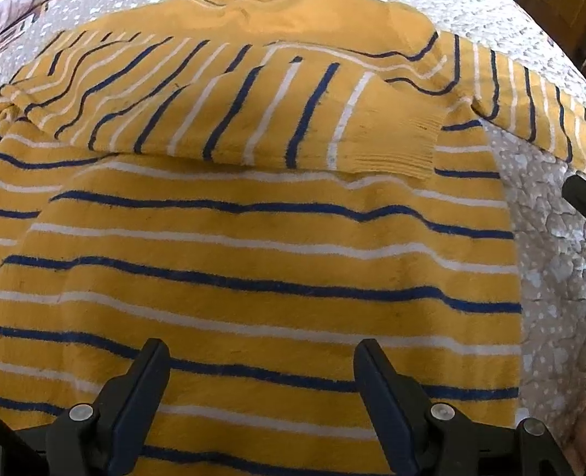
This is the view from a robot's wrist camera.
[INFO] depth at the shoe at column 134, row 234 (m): No shoe in this image.
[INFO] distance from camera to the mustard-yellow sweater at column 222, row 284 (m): 0.147
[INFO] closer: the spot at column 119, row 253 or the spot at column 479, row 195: spot at column 119, row 253
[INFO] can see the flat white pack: False.
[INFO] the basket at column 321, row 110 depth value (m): Not visible.
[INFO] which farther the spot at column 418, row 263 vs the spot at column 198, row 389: spot at column 418, row 263
